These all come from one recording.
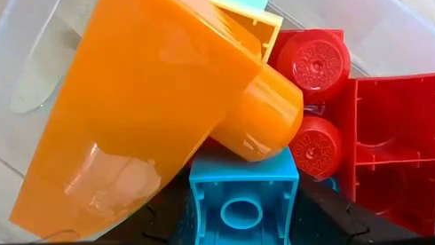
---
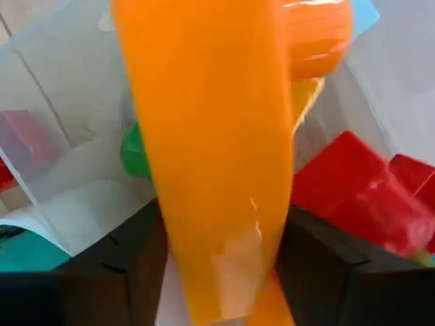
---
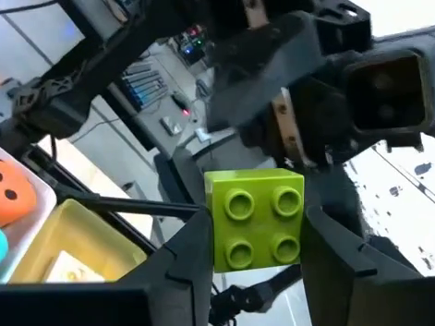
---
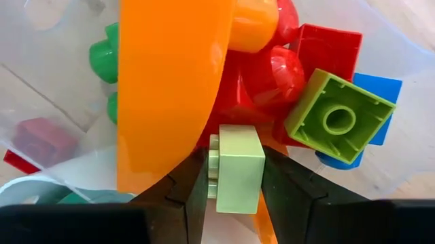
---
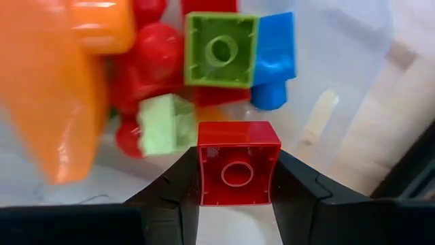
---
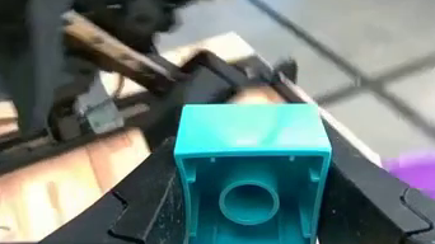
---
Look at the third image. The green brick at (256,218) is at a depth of 10 cm.
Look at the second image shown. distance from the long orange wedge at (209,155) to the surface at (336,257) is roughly 4 cm
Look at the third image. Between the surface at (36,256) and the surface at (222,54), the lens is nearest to the surface at (222,54).
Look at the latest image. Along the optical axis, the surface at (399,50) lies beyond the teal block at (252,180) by 256 cm.
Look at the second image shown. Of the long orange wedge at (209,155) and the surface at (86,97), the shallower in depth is the long orange wedge at (209,155).
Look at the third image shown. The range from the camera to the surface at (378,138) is 18 cm.
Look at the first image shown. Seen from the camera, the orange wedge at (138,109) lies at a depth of 7 cm.
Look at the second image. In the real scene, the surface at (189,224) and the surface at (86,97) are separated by 12 cm, point to point.
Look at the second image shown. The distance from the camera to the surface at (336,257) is 6 cm.
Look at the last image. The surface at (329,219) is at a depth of 9 cm.
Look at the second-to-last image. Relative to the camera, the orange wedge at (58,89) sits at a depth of 10 cm.
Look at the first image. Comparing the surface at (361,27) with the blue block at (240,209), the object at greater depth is the surface at (361,27).
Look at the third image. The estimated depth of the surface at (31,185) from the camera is 42 cm.
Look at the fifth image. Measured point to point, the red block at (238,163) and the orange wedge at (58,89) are 8 cm apart.
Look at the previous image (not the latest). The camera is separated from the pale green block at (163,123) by 12 cm.
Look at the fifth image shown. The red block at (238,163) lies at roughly 9 cm from the camera.
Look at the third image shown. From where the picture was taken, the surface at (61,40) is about 274 cm away.
